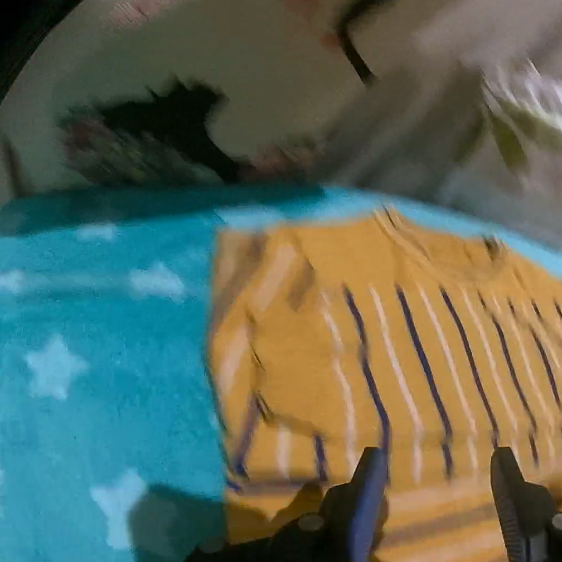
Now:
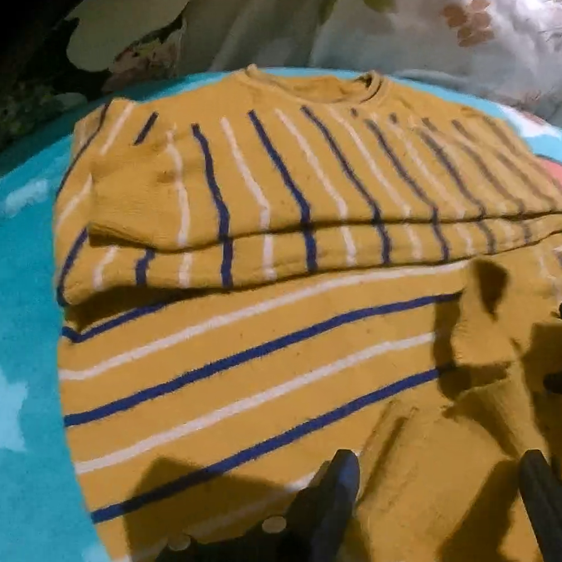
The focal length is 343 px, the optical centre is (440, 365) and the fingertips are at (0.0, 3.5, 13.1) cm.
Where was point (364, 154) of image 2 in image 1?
[490, 363]
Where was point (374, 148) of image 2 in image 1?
[497, 354]
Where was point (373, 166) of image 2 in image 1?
[496, 377]
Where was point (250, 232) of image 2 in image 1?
[406, 446]
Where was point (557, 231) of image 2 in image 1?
out of view
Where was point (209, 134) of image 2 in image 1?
[362, 309]
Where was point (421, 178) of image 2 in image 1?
[528, 389]
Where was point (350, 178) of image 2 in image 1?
[479, 391]
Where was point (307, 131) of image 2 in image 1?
[448, 331]
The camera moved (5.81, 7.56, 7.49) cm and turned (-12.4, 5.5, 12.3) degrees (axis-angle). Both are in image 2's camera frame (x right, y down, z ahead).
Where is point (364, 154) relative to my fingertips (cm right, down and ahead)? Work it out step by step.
Match in image 1: (490, 363)
Lens distortion: too large to triangulate
Estimated depth ≈ 19.5 cm
Right of the camera ≈ -5.1 cm
Down from the camera ≈ -14.2 cm
Offset = (right, down, depth) - fingertips = (-5.1, -14.2, 19.5) - (0.0, 3.5, 13.1) = (-5.1, -17.7, 6.4) cm
Would closing now pinch that exact spot? no
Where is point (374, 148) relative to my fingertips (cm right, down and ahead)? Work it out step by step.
Match in image 1: (497, 354)
Lens distortion: too large to triangulate
Estimated depth ≈ 20.2 cm
Right of the camera ≈ -4.6 cm
Down from the camera ≈ -15.2 cm
Offset = (right, down, depth) - fingertips = (-4.6, -15.2, 20.2) - (0.0, 3.5, 13.1) = (-4.6, -18.7, 7.1) cm
Would closing now pinch that exact spot? no
